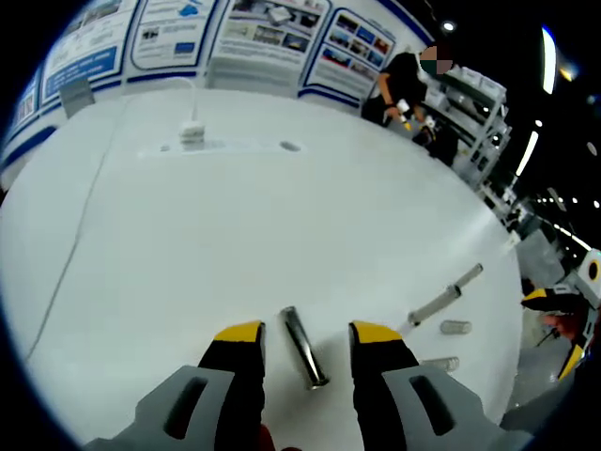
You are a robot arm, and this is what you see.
point (432,271) distance from lens: 0.23 meters
farther-by point (404,173) vs point (288,206): 0.27 meters
distance from camera to point (325,271): 0.17 meters
true distance point (325,271) to point (230,179): 0.15 meters
depth offset point (222,146) relative to point (230,179): 0.05 meters
lens-to-point (389,249) distance: 0.23 meters
estimated 3D distance, point (389,249) to point (432,271): 0.08 meters
